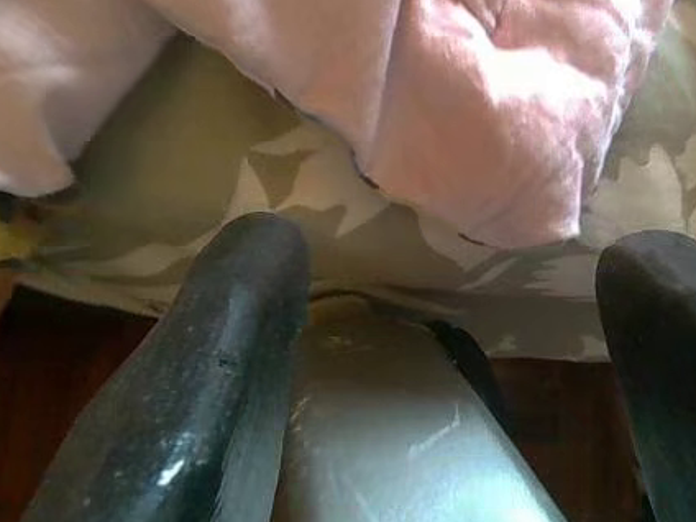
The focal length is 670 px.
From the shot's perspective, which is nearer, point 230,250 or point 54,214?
point 230,250

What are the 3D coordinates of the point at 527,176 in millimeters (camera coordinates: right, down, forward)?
(40, -19, 144)

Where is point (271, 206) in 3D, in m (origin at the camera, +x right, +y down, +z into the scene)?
(-0.019, -0.015, 0.173)

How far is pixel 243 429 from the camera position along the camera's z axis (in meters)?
0.065

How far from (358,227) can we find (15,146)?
0.081 meters

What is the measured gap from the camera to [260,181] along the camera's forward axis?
0.168 metres

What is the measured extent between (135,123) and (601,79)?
11.1 centimetres

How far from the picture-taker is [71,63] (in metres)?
0.131

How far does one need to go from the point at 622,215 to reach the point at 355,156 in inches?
3.24

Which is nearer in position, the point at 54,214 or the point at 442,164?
the point at 442,164

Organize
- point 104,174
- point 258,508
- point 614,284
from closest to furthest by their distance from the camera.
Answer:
point 258,508
point 614,284
point 104,174

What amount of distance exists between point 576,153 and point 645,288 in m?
0.072

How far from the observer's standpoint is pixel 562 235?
15.1cm

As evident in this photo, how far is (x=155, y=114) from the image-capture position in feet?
0.527

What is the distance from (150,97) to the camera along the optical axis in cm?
16.0

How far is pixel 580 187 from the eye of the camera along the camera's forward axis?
0.149 meters

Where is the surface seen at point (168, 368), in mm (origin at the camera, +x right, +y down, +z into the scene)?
(-16, 10, 63)

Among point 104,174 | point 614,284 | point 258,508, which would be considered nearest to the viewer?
point 258,508

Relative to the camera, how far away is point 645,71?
0.161 metres

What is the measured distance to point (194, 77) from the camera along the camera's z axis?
160mm

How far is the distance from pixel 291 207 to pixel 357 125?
0.039 m

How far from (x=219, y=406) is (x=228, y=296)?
0.049ft

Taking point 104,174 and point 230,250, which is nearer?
point 230,250
